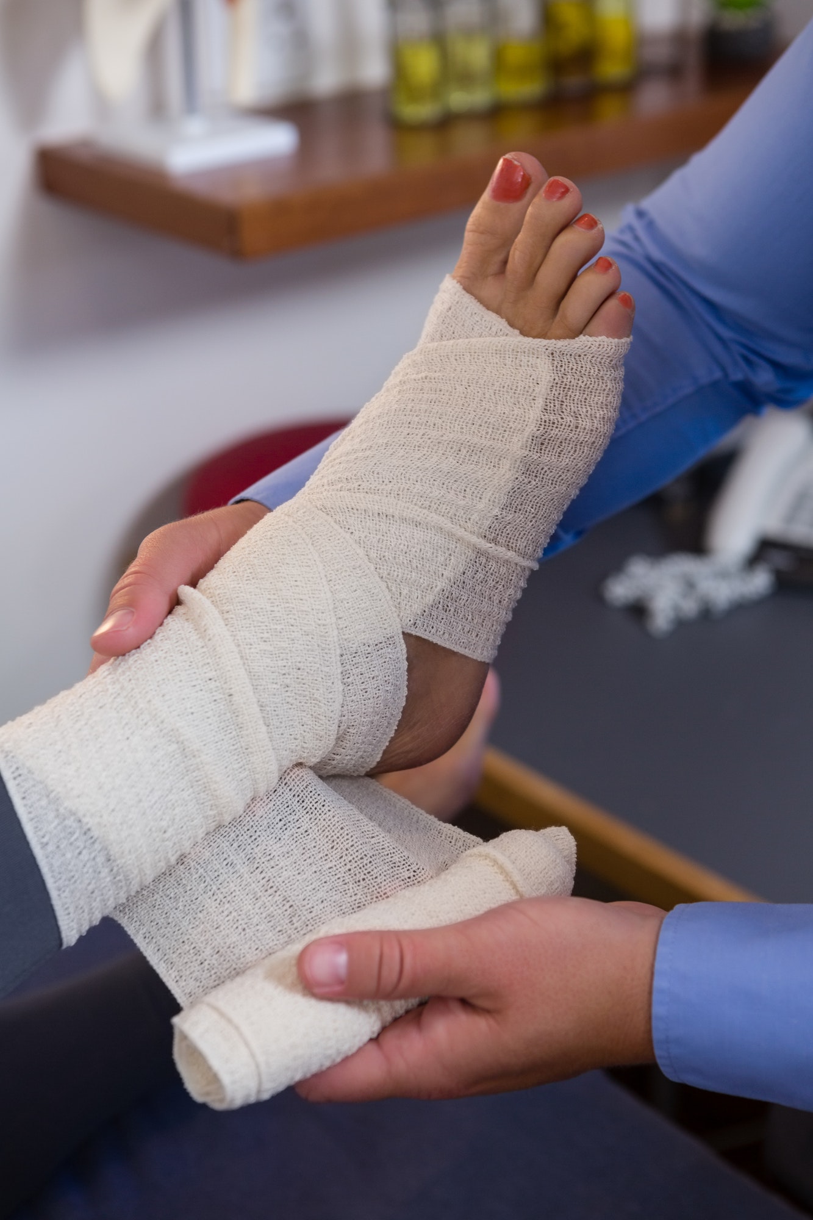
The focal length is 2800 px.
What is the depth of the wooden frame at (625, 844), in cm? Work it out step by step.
Endpoints: (487, 749), (754, 900)
Real size ≈ 13.1 cm
Size in the image = √((754 - 487)² + (900 - 749)²) = 307 px
Depth = focal length × real size / size in the image = 2800 × 13.1 / 307 = 119.5 cm
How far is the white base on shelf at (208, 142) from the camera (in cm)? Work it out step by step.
Endpoints: (101, 149), (296, 127)
Real size ≈ 9.0 cm
Size in the image = √((296 - 101)² + (149 - 127)²) = 196 px
Depth = focal length × real size / size in the image = 2800 × 9.0 / 196 = 128.6 cm
